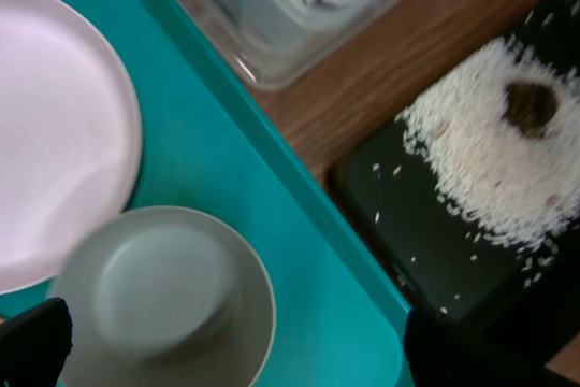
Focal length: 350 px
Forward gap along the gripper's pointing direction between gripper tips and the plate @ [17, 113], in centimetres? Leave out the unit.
15.1
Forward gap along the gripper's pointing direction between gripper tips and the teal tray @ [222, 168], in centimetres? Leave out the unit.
15.2
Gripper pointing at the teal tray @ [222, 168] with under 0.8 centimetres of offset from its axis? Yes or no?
no
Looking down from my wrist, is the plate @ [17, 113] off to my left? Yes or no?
yes
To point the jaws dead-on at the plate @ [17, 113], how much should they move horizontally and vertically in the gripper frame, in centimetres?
left by 14.1, up by 2.1
